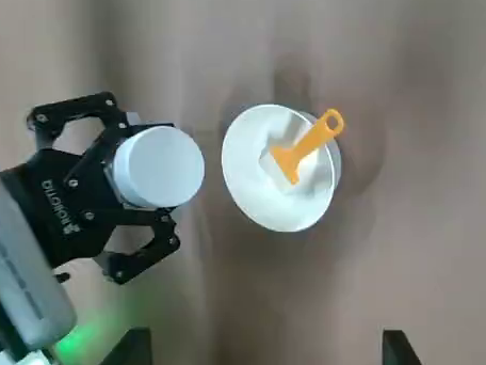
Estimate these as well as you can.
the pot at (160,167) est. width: 2.3 inches
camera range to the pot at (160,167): 10.6 inches
